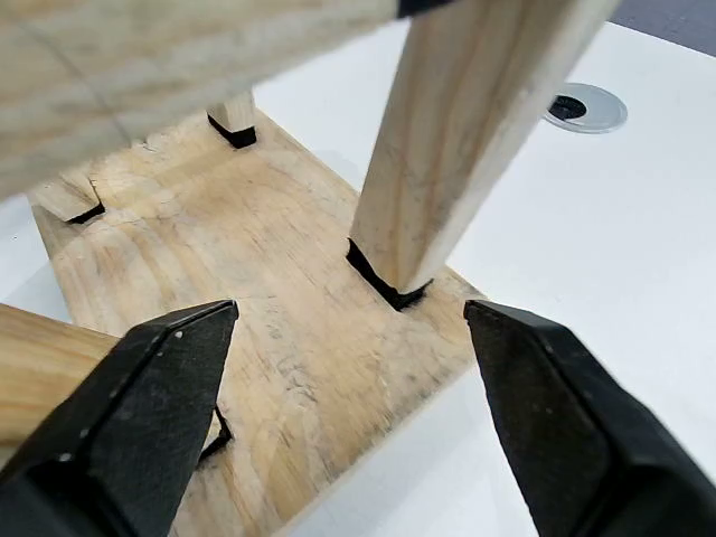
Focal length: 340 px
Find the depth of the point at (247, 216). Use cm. 19.9 centimetres.
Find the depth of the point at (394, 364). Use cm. 14.7 centimetres.
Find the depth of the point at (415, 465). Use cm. 13.2 centimetres.
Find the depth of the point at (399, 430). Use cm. 13.6 centimetres.
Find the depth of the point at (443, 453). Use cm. 13.4 centimetres.
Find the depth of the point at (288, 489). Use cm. 12.7 centimetres.
